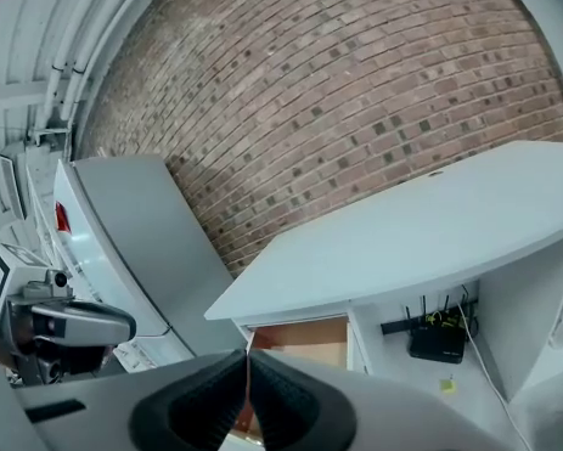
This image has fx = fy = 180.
Q: how far is it the spot at pixel column 371, row 136 to the drawer at pixel column 308, row 339
A: 771 millimetres
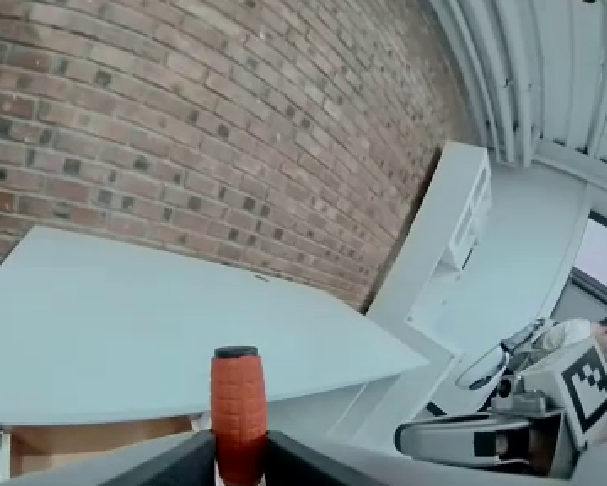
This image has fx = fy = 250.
Q: how far is it the spot at pixel column 363, row 199 to the screwdriver at pixel column 238, row 414
A: 1364 millimetres
